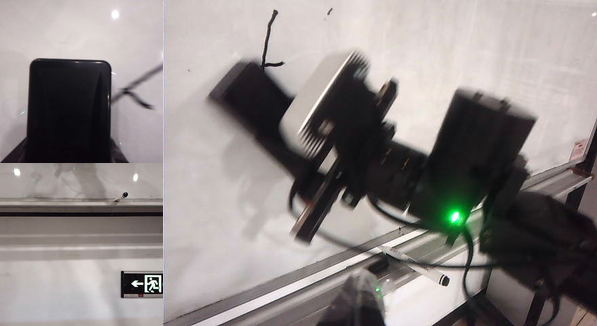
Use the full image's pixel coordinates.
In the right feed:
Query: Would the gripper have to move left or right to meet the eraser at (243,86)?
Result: left
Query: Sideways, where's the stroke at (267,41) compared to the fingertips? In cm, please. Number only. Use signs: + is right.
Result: -11
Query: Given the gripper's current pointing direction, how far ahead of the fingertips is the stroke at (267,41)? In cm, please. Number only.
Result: 25
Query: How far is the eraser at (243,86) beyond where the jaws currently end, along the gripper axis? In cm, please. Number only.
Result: 21
